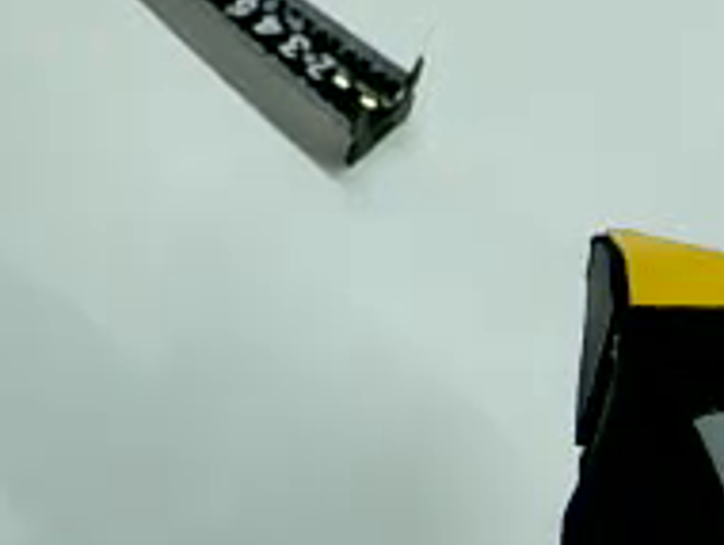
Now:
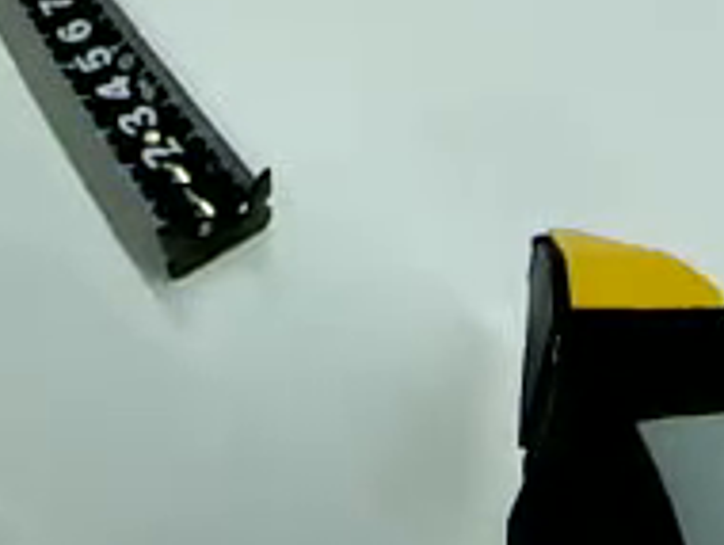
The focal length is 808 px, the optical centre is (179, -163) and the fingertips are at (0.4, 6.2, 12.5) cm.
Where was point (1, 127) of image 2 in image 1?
[152, 102]
